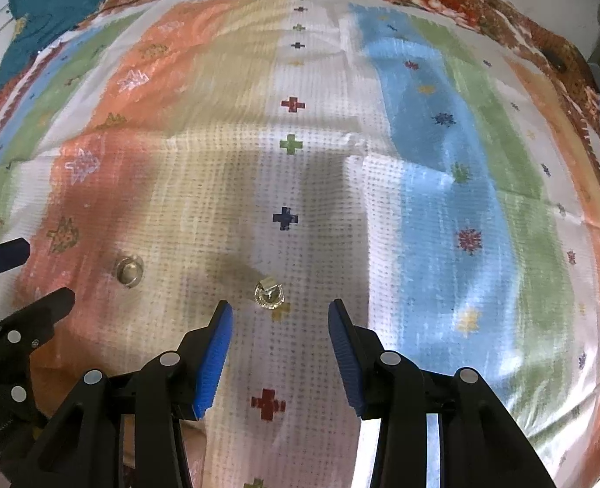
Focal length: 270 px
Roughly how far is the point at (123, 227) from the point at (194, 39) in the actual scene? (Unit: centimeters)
27.1 centimetres
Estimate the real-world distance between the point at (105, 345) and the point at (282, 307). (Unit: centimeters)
12.9 centimetres
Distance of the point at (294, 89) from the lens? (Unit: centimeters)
21.9 centimetres
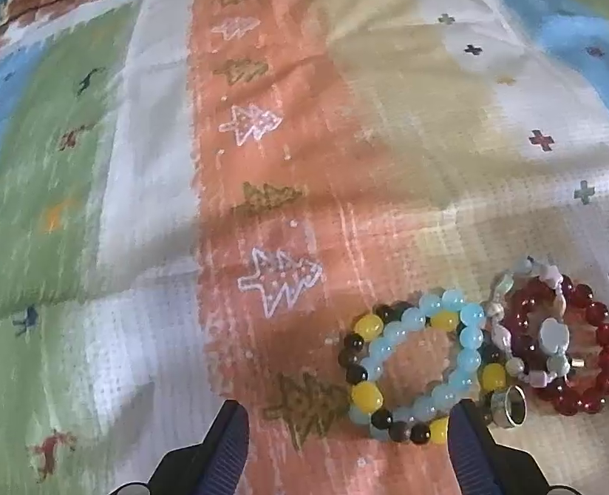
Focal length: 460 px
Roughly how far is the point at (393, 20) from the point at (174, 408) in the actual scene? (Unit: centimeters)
36.4 centimetres
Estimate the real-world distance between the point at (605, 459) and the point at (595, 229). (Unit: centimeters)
13.8 centimetres
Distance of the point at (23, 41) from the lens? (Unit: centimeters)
46.7 centimetres
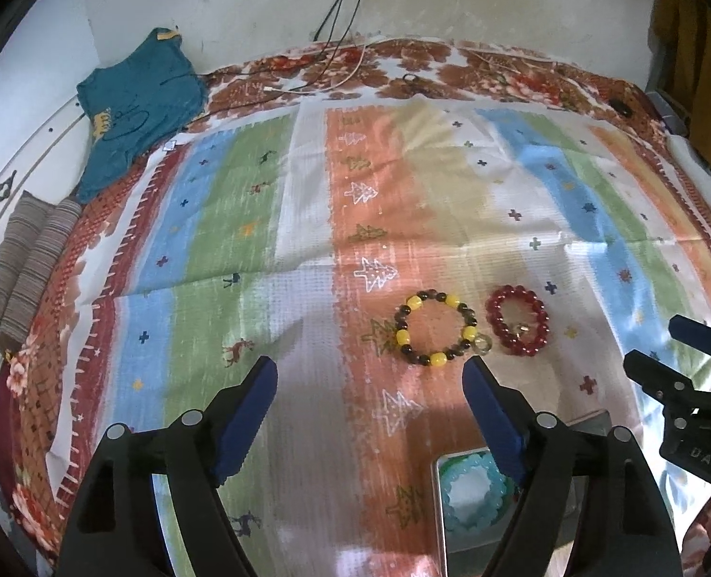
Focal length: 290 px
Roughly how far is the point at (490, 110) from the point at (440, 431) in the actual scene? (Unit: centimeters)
62.5 centimetres
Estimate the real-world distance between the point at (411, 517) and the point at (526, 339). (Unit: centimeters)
19.4 centimetres
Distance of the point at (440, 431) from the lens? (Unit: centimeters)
21.7 centimetres
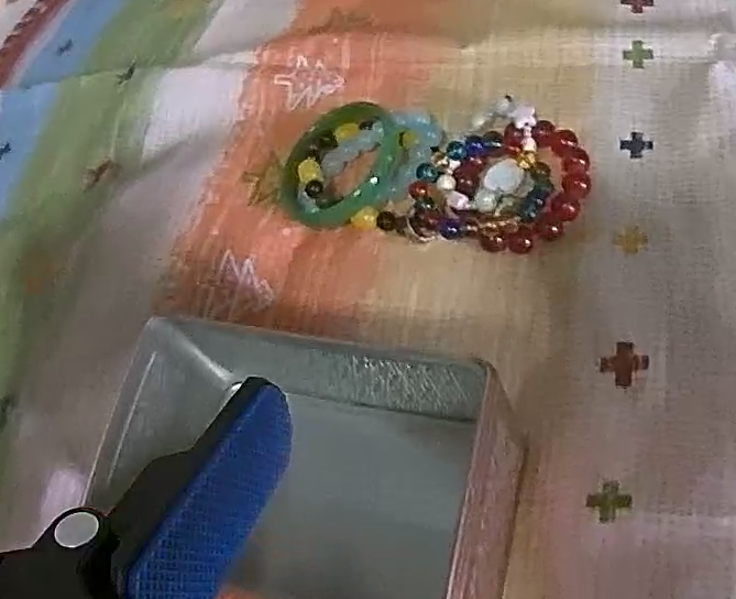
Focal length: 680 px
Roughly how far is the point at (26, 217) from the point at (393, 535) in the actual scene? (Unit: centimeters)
33.1 centimetres
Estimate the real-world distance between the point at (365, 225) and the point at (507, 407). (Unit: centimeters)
14.5 centimetres
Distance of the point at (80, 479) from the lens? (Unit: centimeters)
30.5 centimetres
